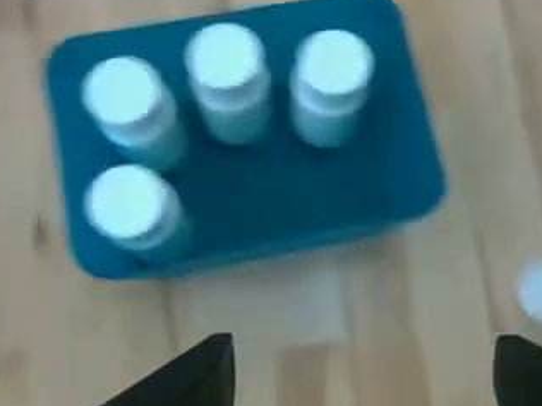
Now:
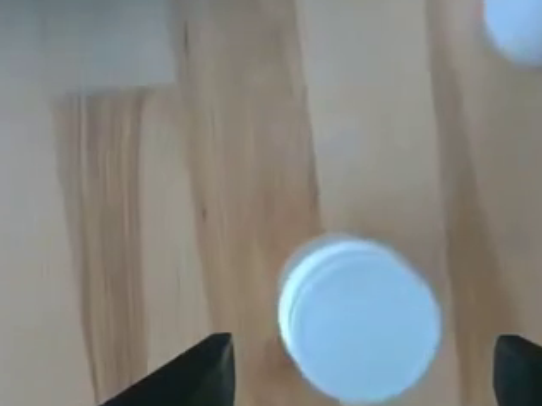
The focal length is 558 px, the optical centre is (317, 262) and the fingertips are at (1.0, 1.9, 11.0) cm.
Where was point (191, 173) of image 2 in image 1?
[353, 390]
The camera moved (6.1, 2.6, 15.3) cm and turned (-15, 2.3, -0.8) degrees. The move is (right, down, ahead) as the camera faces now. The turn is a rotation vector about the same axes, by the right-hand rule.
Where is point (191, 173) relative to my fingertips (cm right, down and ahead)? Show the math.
Match in image 1: (353, 390)
Lens distortion: small
Corrected for the turn = (353, 390) rotated by (15, -2.3, 0.8) degrees = (329, 242)
Shift in x = 329 - 191 = 138 px
Pixels from centre = 329 - 317 = 12 px
Depth = (focal length × move right - pixels from centre × move ahead) / shift = (558 × 6.1 - 12 × 15.3) / 138 = (3403.8 - 183.6) / 138 = 3220.2 / 138 = 23.3 cm
Right of the camera = (x - centre x) × depth / focal length = (191 - 317) × 23.3 / 558 = -5.3 cm
Down from the camera = (y - centre y) × depth / focal length = (173 - 262) × 23.3 / 558 = -3.7 cm
Offset = (right, down, depth) - fingertips = (-5.3, -3.7, 23.3) - (1.0, 1.9, 11.0) = (-6.3, -5.6, 12.3) cm
Between the fingers? no
